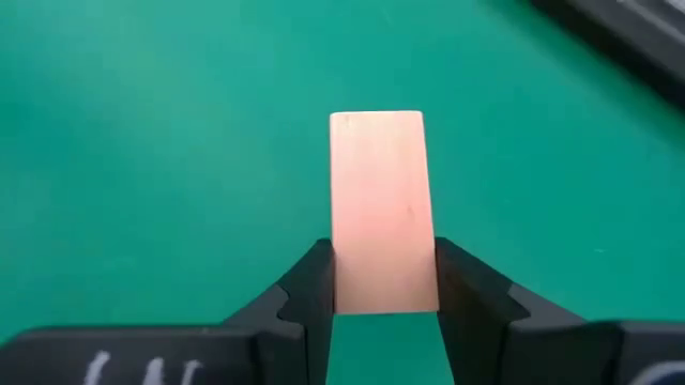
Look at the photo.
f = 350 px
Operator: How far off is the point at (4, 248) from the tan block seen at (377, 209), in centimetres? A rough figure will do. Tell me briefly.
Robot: About 20cm apart.
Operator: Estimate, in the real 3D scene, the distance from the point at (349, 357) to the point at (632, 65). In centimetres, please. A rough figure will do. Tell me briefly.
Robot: Best guess: 20cm.
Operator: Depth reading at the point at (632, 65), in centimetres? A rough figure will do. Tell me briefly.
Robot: Depth: 17cm.
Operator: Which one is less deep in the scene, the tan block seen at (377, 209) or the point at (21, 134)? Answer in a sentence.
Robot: That's the tan block seen at (377, 209).
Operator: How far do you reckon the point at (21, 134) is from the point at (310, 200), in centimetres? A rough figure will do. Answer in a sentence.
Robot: I get 17cm.
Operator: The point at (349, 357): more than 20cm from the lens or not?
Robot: Nope.
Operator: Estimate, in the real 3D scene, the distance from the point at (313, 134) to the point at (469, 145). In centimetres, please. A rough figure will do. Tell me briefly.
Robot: Best guess: 8cm.
